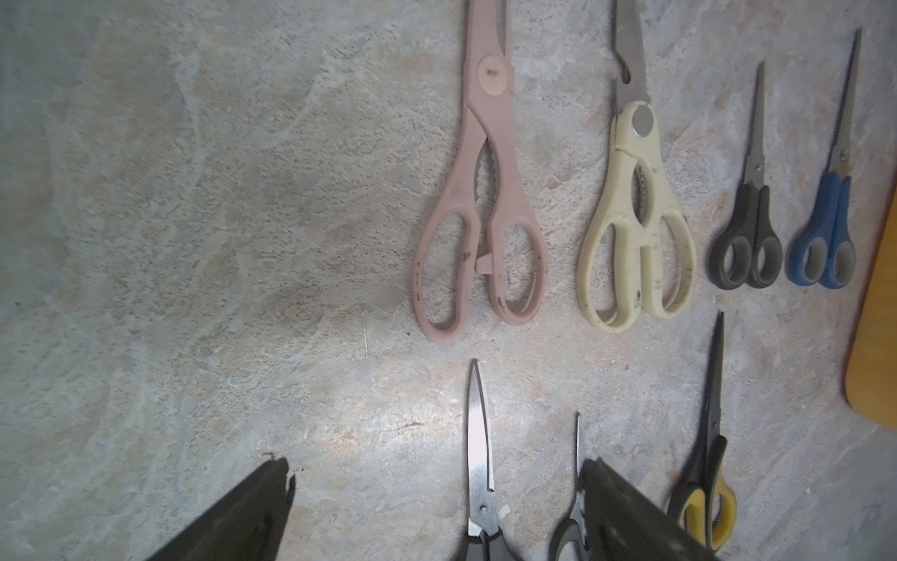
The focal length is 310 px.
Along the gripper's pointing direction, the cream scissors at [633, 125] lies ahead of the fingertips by 127 mm.
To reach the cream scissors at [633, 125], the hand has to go right.
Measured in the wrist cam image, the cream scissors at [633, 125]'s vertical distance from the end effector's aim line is 88 mm up.
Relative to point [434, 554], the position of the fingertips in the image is higher.
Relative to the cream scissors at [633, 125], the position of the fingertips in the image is lower.
